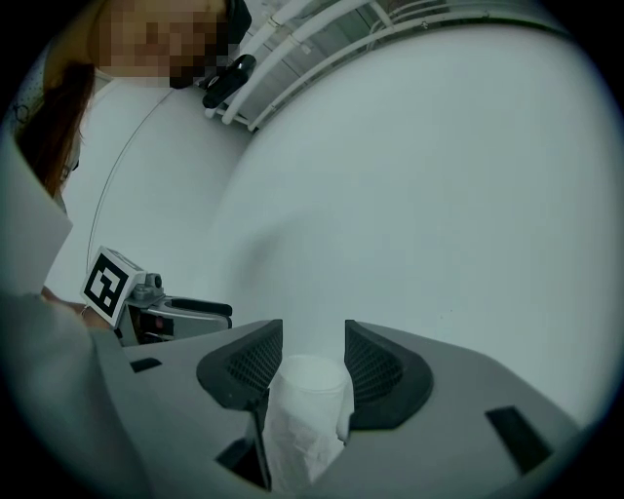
As far as I can tell, the point at (322, 268) is 19.1 centimeters from the camera.
The point at (319, 297) and the point at (355, 146) are 25.3 centimeters apart.
The depth of the point at (183, 239) is 80.0 centimeters.
The depth of the point at (319, 297) is 17.9 centimeters.
Comparing the point at (188, 154) and the point at (293, 158), the more distant object is the point at (188, 154).
Of the point at (388, 288) and the point at (355, 146), nearest the camera position is the point at (388, 288).
